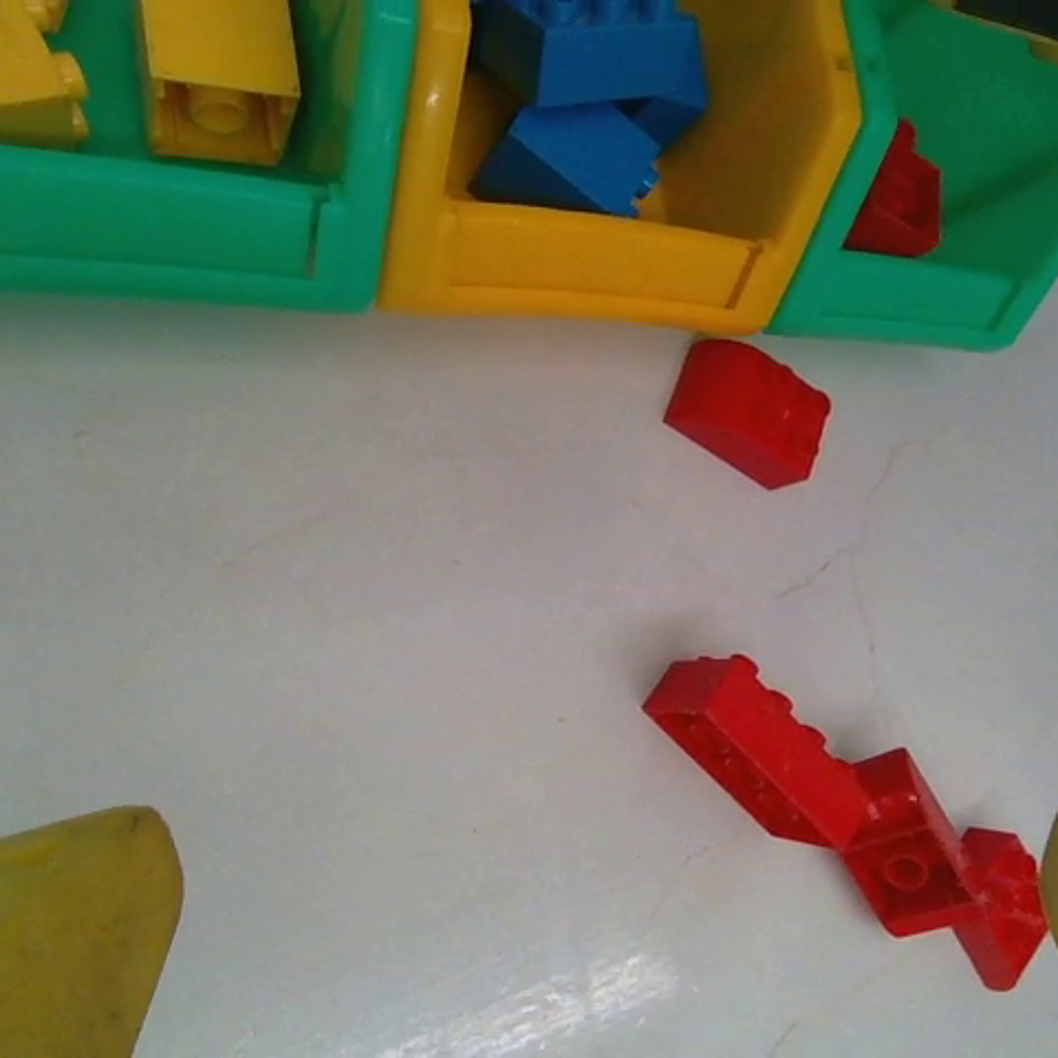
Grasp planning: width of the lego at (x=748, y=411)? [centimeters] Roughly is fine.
4 cm

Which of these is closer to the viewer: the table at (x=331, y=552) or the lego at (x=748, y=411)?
the table

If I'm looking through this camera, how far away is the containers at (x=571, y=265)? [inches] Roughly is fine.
9 in

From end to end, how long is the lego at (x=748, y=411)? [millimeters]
51 mm

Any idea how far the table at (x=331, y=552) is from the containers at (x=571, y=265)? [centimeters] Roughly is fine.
10 cm

